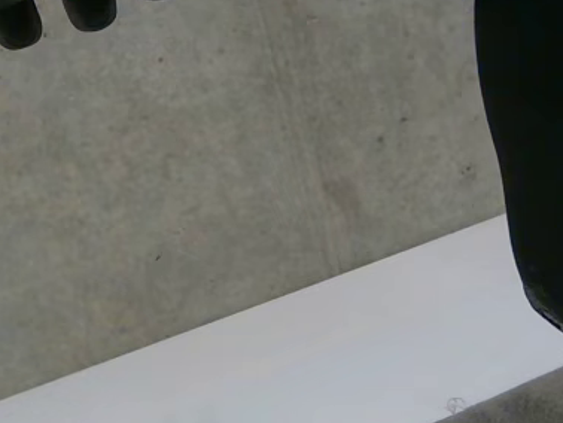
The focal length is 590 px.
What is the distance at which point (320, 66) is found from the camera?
703 millimetres

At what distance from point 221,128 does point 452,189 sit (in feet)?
1.059

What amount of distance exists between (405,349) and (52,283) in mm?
400

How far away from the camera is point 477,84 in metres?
0.769

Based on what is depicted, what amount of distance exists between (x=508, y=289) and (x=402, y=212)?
185mm

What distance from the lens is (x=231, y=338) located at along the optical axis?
67.7cm

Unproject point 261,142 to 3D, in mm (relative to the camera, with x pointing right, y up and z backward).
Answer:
(-24, 83, -702)

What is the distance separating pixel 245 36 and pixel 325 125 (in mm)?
144

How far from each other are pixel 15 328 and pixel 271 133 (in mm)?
375

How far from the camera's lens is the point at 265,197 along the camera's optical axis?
718 millimetres

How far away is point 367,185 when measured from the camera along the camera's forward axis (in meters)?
0.751

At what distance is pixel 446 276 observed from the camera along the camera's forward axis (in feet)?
2.261

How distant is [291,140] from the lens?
71.2 centimetres

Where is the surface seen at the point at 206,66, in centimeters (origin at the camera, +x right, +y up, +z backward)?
(-8.6, 16.6, -66.6)

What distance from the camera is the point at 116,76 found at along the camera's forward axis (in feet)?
2.105

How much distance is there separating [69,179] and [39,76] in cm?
11.5

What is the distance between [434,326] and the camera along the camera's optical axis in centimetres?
59.9

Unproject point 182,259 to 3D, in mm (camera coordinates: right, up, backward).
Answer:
(-120, -58, -704)
